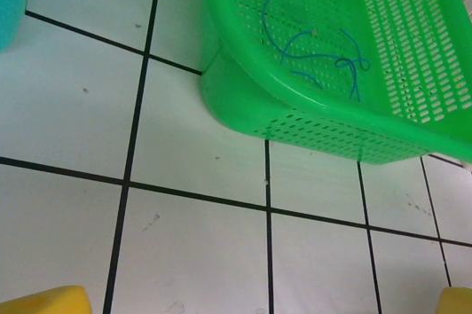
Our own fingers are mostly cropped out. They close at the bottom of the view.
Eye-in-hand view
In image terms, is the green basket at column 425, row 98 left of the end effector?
No.
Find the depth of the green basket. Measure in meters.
0.333
